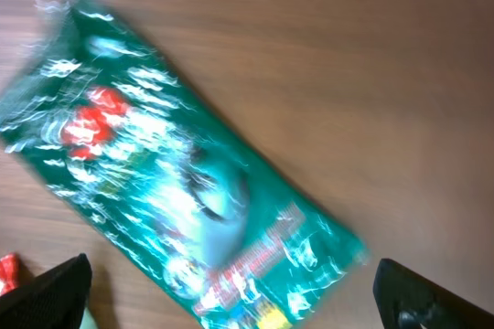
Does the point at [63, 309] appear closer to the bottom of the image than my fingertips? Yes
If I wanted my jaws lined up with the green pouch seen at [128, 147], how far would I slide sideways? Left by 0.080 m
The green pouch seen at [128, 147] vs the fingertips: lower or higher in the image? Higher
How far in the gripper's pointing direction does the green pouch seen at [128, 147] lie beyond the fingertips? 0.138 m
